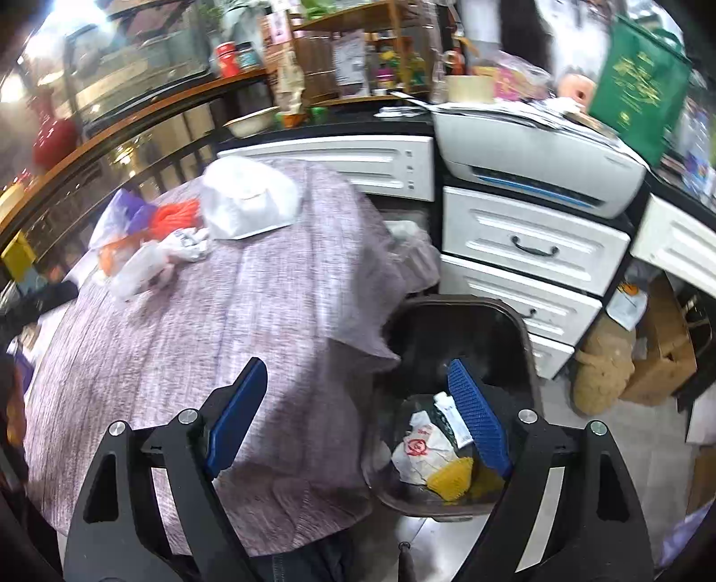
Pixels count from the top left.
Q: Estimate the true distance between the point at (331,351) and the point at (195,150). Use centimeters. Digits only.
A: 164.0
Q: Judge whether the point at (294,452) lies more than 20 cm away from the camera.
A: no
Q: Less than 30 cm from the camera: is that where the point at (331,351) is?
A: yes
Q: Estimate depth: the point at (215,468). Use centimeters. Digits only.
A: 5.7
